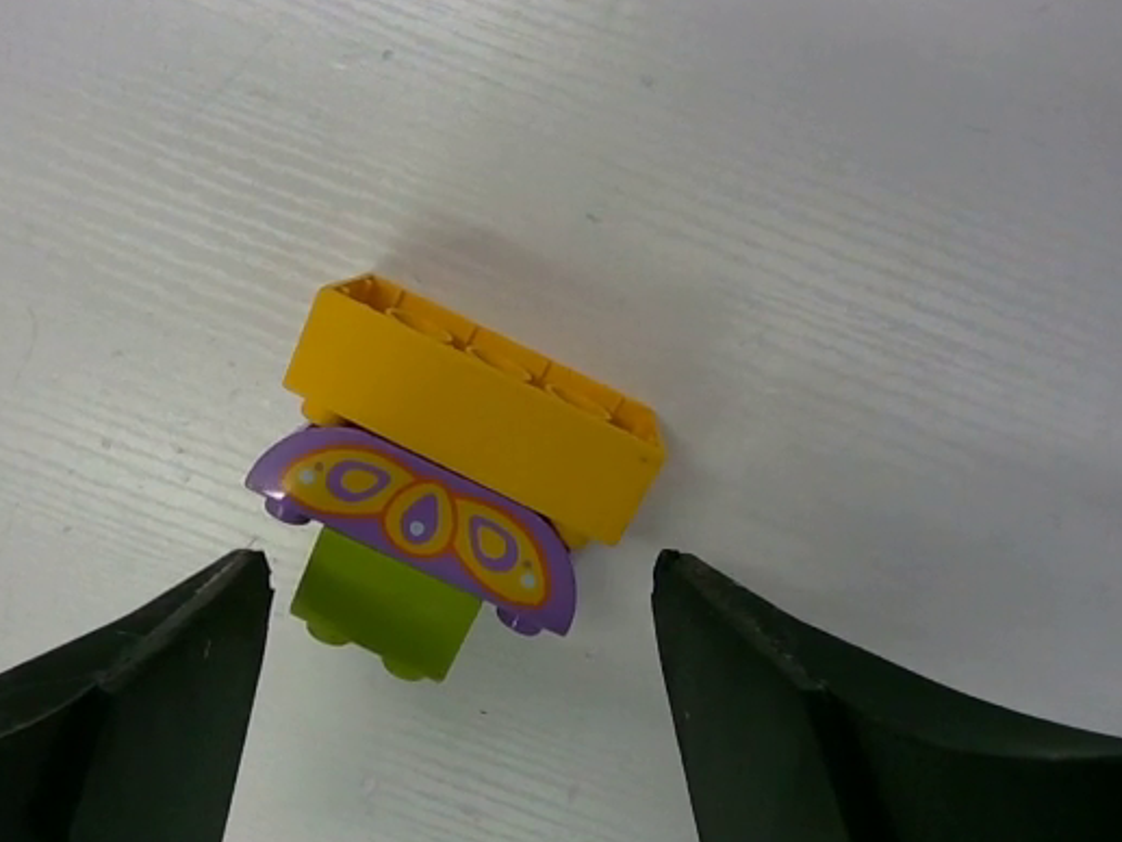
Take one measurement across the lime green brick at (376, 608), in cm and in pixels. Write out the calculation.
Real span ~ 3.2 cm
Edges: (305, 575), (458, 646)
Apparent span = sqrt((458 - 305)**2 + (646 - 575)**2) = 169 px
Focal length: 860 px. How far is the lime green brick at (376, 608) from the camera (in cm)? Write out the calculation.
Depth = focal length * real span / apparent span = 860 * 3.2 / 169 = 16.3 cm
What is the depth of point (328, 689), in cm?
19.6
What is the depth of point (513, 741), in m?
0.19
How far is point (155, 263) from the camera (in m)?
0.18
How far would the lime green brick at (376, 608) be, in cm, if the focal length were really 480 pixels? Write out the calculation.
Depth = focal length * real span / apparent span = 480 * 3.2 / 169 = 9.1 cm
